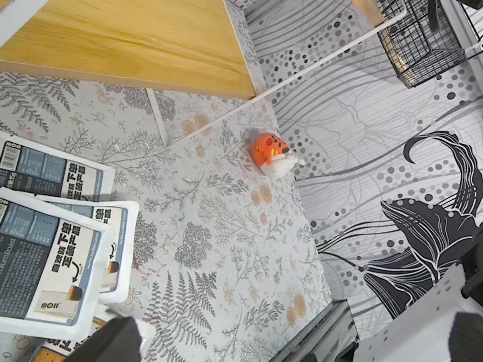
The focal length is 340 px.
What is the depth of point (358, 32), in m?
0.826
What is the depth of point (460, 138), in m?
0.717
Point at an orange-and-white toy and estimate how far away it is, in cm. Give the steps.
Pixel: (271, 152)
Edge pixels: (254, 140), (290, 171)
Apparent span = √((290 − 254)² + (171 − 140)²) = 48 px
True span ≈ 8.9 cm
Depth = focal length × true span / apparent span = 340 × 8.9 / 48 = 63.0 cm
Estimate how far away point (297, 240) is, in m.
0.714
